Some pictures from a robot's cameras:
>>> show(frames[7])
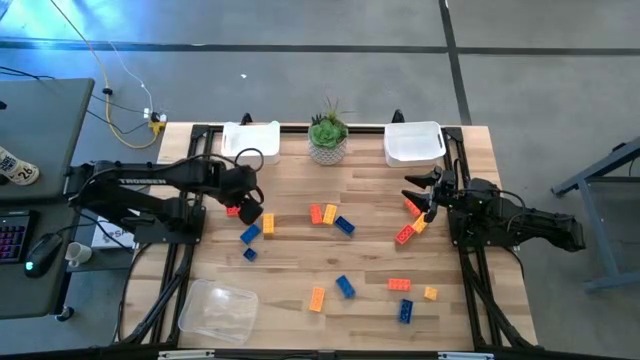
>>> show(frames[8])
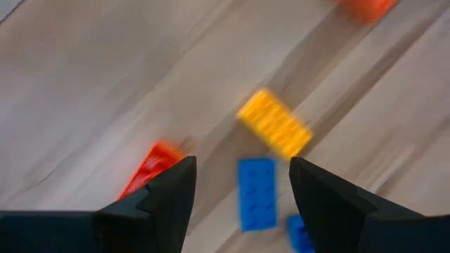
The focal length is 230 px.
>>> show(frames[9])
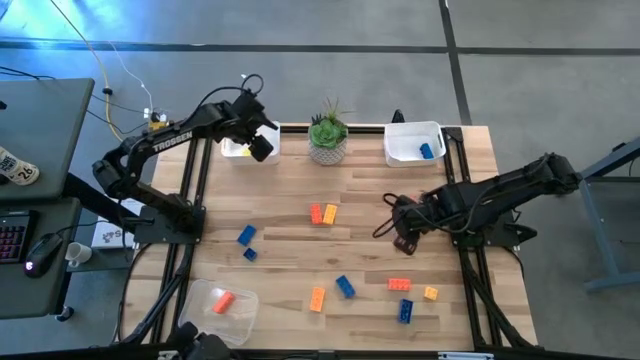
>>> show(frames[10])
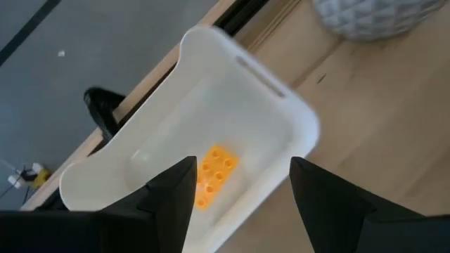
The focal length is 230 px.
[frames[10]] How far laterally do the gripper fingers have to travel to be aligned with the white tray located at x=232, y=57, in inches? left by 0.2 in
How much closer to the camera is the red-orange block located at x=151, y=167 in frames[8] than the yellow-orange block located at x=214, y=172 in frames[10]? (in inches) 1.3 in
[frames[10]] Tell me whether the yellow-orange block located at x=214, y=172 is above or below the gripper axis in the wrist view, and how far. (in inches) down by 2.6 in
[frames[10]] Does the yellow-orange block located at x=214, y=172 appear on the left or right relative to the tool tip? left
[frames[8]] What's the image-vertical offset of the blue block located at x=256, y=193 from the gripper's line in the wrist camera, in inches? down by 2.9 in
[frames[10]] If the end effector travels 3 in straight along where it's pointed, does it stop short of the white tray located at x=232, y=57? yep
